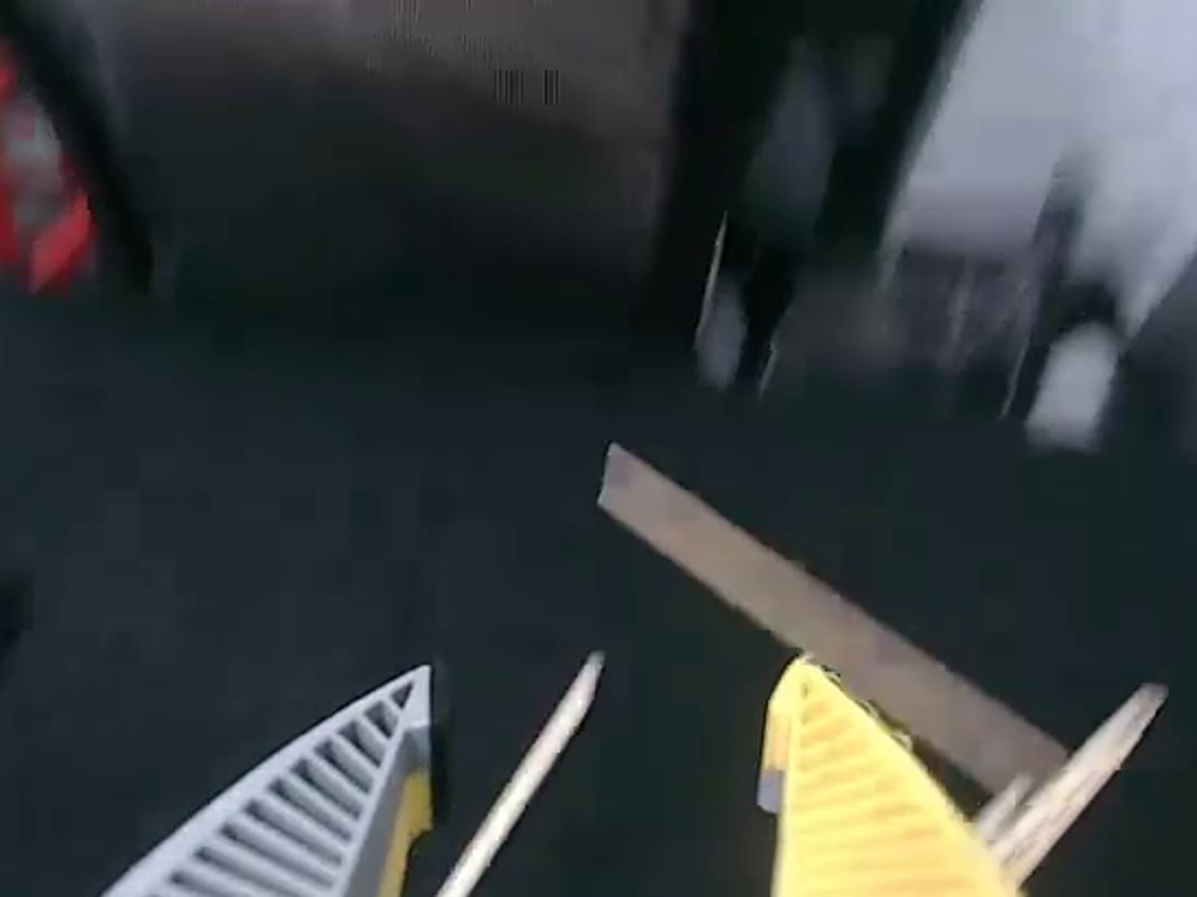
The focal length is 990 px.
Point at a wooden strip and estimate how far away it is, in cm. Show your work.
Location: (985, 738)
Edge pixels: (605, 483), (1040, 777)
Size in pixels = √((1040 − 605)² + (777 − 483)²) = 525 px
Actual size ≈ 17.6 cm
Distance = focal length × actual size / size in pixels = 990 × 17.6 / 525 = 33.2 cm
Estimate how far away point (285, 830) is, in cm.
9.6
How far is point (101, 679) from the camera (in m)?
0.336
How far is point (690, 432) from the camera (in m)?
0.406
